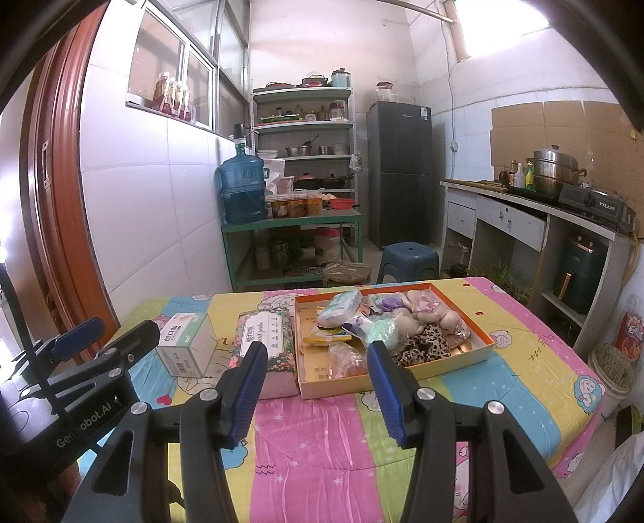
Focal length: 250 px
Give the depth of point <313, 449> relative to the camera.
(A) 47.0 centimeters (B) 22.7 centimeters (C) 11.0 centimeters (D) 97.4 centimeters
B
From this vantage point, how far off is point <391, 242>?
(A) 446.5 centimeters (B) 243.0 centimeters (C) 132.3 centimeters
B
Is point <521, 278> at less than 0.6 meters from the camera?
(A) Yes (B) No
B
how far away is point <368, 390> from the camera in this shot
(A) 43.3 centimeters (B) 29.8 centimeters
B
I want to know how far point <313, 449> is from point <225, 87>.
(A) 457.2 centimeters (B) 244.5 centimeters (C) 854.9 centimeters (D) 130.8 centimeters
B
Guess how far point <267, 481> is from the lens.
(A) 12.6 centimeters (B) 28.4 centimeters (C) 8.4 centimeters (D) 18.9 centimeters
D
